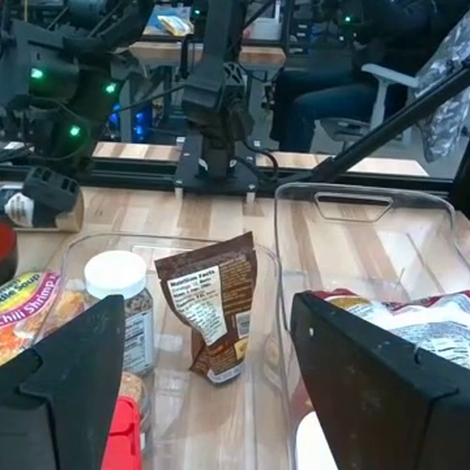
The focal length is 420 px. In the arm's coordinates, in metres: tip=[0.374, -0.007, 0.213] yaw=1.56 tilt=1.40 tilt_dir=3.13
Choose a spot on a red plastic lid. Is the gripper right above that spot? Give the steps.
Red plastic lid: pixel (125, 451)
Where the gripper would land: below the image
Gap right in the image ≈ -0.036 m
Gap up in the image ≈ 0.050 m
Image right, in the arm's axes = (cos(yaw), sin(yaw)) = (cos(1.56), sin(1.56)) = (0.011, 1.000)
Image up, in the arm's axes = (-sin(yaw), cos(yaw)) = (-1.000, 0.011)
Move = gap right · image right + gap up · image up = -0.036 · (0.011, 1.000) + 0.050 · (-1.000, 0.011) = (-0.050, -0.035) m
New position = tip + move = (0.374, -0.007) + (-0.050, -0.035) = (0.324, -0.042) m
Distance to move = √((-0.050)² + (-0.035)²) = 0.061 m
Lined up (within 0.02 m)? 0.061 ≥ 0.02, so no
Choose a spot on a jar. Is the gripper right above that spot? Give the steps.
Jar: pixel (116, 268)
Where the gripper would land: below the image
Gap right in the image ≈ -0.054 m
Gap up in the image ≈ 0.172 m
Image right, in the arm's axes = (cos(yaw), sin(yaw)) = (cos(1.56), sin(1.56)) = (0.011, 1.000)
Image up, in the arm's axes = (-sin(yaw), cos(yaw)) = (-1.000, 0.011)
Move = gap right · image right + gap up · image up = -0.054 · (0.011, 1.000) + 0.172 · (-1.000, 0.011) = (-0.173, -0.052) m
New position = tip + move = (0.374, -0.007) + (-0.173, -0.052) = (0.201, -0.059) m
Distance to move = √((-0.173)² + (-0.052)²) = 0.181 m
Lined up (within 0.02 m)? 0.181 ≥ 0.02, so no
